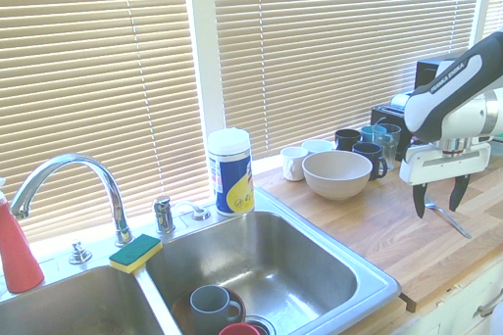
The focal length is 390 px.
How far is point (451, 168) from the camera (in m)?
0.815
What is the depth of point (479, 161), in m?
0.826
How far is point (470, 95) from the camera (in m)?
0.558
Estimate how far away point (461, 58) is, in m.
0.561
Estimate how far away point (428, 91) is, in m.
0.634
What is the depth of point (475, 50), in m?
0.534
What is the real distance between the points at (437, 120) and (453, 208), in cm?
34.1
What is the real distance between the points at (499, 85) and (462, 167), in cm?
33.9
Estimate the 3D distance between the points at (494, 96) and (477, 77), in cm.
15.0
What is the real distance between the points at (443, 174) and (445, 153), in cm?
5.4
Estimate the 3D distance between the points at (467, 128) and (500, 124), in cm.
5.5
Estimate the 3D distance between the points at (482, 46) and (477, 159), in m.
0.380
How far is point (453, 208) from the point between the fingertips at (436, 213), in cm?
4.0
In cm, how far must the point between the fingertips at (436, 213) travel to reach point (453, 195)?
5.4
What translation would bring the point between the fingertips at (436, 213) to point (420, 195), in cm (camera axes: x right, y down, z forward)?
-5.9, -4.5, -4.7
